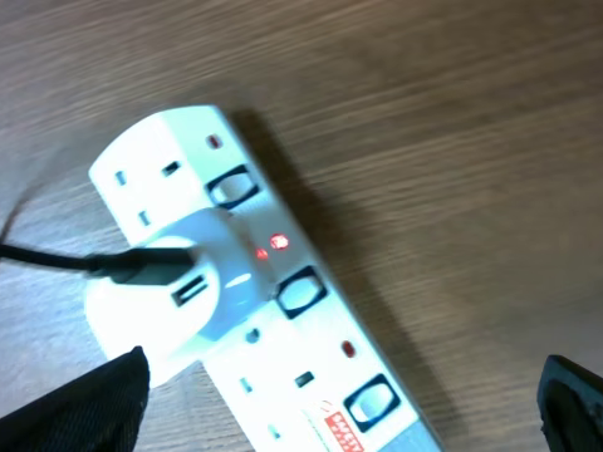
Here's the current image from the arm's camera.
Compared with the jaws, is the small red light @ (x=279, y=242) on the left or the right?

left

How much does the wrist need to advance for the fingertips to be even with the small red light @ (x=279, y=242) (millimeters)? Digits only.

84

